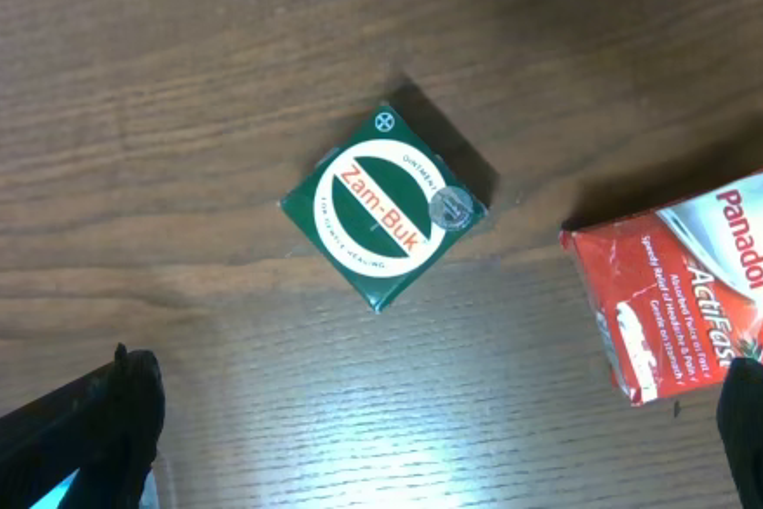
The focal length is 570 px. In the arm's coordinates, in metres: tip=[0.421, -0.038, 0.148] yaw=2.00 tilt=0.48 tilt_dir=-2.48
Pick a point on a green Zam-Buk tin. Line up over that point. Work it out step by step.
Green Zam-Buk tin: at (381, 207)
Spot straight below the gripper: (482, 286)
Gap right in the picture ≈ -0.040 m
Gap up in the picture ≈ 0.035 m
Picture right, in the arm's axes = (cos(yaw), sin(yaw)) = (cos(2.00), sin(2.00)) = (-0.416, 0.909)
Picture up, in the arm's axes = (-sin(yaw), cos(yaw)) = (-0.909, -0.416)
Move = gap right × picture right + gap up × picture up = -0.040 × (-0.416, 0.909) + 0.035 × (-0.909, -0.416) = (-0.015, -0.051) m
Goal = tip + move = (0.421, -0.038) + (-0.015, -0.051) = (0.406, -0.089) m
Length of the move = √((-0.015)² + (-0.051)²) = 0.053 m
Already lined up (within 0.02 m)? 0.053 ≥ 0.02, so no
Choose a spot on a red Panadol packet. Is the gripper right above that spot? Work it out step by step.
Red Panadol packet: at (701, 268)
Spot straight below the gripper: (482, 286)
Gap right in the picture ≈ 0.082 m
Gap up in the picture ≈ 0.013 m
Picture right, in the arm's axes = (cos(yaw), sin(yaw)) = (cos(2.00), sin(2.00)) = (-0.416, 0.909)
Picture up, in the arm's axes = (-sin(yaw), cos(yaw)) = (-0.909, -0.416)
Move = gap right × picture right + gap up × picture up = 0.082 × (-0.416, 0.909) + 0.013 × (-0.909, -0.416) = (-0.046, 0.069) m
Goal = tip + move = (0.421, -0.038) + (-0.046, 0.069) = (0.375, 0.031) m
Length of the move = √((-0.046)² + 0.069²) = 0.083 m
Lined up (within 0.02 m)? 0.083 ≥ 0.02, so no
